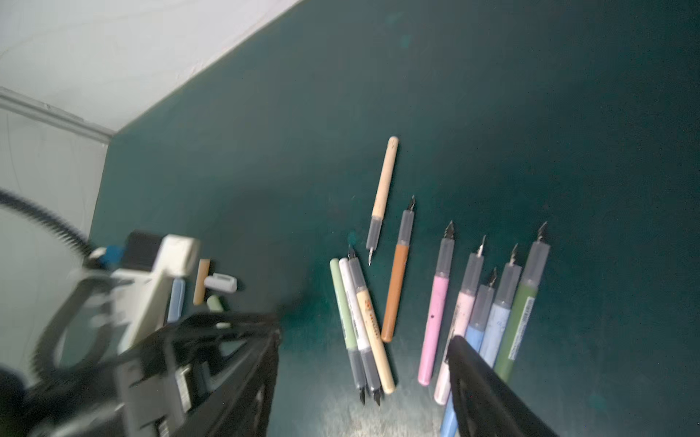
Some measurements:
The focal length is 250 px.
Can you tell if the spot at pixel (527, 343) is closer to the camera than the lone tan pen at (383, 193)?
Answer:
yes
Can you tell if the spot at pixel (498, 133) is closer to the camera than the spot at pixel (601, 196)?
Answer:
no
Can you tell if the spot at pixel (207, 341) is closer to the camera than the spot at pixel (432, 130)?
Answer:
yes
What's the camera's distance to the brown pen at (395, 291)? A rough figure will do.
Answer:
about 9 inches
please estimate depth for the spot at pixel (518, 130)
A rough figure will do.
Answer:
about 8 inches
